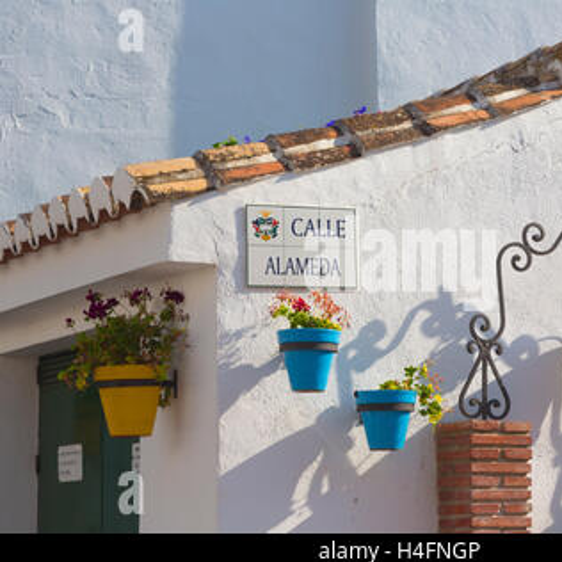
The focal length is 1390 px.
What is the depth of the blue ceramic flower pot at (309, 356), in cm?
589.8
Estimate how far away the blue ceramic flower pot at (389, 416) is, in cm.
599.6
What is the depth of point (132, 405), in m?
6.102
